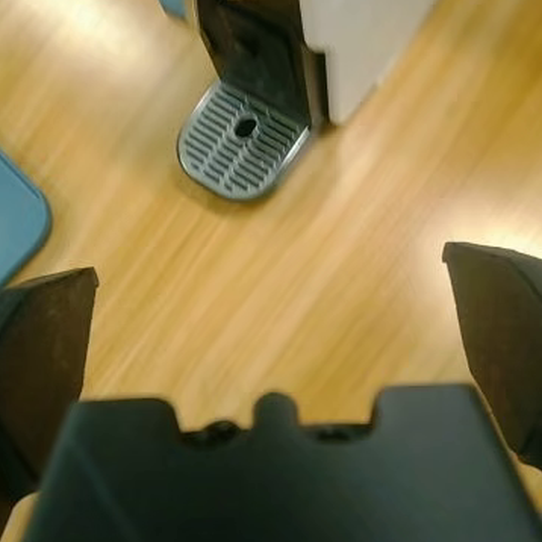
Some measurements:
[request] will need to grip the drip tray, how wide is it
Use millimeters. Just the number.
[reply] 84
